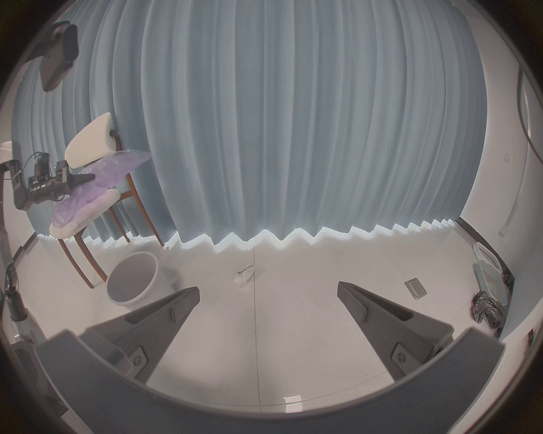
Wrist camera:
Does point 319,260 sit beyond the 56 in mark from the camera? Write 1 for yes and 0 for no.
0
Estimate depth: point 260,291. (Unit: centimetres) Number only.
59.5
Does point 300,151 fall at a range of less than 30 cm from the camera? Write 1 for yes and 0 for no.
0
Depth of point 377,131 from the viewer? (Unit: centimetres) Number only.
53.4
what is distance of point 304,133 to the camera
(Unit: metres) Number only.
0.547
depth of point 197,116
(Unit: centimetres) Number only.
46.9
